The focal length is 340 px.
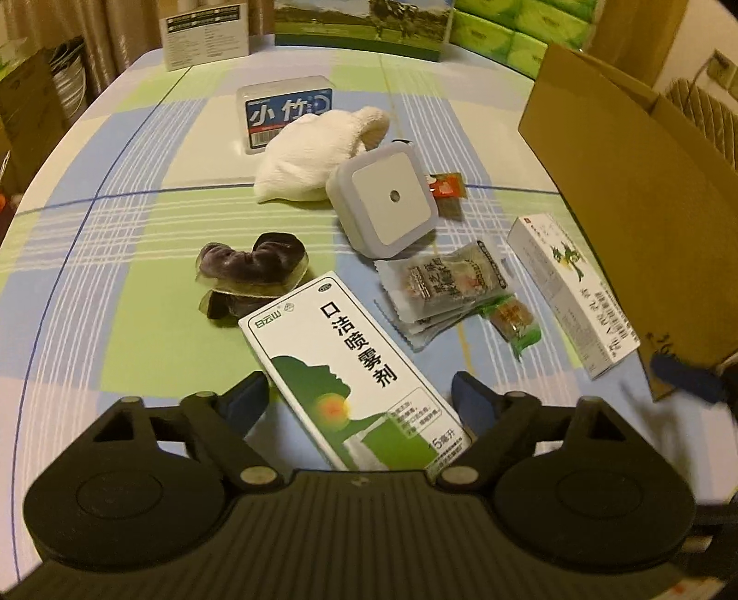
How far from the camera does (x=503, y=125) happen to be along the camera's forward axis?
36.0 centimetres

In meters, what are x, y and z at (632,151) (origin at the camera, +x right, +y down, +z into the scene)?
(0.220, -0.115, 0.196)

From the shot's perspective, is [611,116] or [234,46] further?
[234,46]

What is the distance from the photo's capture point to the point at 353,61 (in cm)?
42.4

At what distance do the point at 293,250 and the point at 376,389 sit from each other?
3.54 inches

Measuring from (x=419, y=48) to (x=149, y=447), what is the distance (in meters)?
0.588

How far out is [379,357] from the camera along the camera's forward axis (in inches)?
5.73

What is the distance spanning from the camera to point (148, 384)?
0.164 meters

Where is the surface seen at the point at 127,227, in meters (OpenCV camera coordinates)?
(-0.184, -0.053, 0.225)

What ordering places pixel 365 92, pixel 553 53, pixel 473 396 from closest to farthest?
pixel 473 396
pixel 553 53
pixel 365 92

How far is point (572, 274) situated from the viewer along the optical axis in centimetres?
20.5

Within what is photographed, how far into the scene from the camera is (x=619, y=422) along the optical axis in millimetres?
70

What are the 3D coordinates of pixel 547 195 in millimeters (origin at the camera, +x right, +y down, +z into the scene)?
(184, -98, 295)

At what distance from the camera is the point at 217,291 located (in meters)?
0.171

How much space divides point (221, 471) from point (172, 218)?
0.226 metres

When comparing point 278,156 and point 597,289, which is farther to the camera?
point 278,156

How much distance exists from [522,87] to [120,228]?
0.601 metres

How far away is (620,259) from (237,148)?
352mm

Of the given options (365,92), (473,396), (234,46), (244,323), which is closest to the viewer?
(473,396)

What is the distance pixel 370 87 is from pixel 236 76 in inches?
7.13

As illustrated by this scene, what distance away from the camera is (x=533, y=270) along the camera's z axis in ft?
0.755

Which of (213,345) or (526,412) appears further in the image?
(213,345)

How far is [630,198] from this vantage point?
0.212 meters
